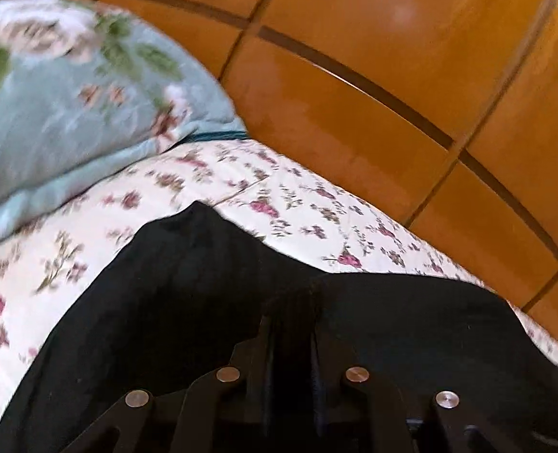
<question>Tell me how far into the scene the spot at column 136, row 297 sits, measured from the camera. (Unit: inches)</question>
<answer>5.3 inches</answer>
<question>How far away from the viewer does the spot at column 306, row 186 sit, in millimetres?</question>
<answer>371 millimetres</answer>
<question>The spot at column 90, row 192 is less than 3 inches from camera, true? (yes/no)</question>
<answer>no</answer>
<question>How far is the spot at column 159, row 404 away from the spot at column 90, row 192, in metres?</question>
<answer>0.189 metres</answer>
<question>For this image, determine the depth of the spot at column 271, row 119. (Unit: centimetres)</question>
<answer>46.1 centimetres</answer>
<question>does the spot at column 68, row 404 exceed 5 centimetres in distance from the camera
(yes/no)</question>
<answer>yes</answer>
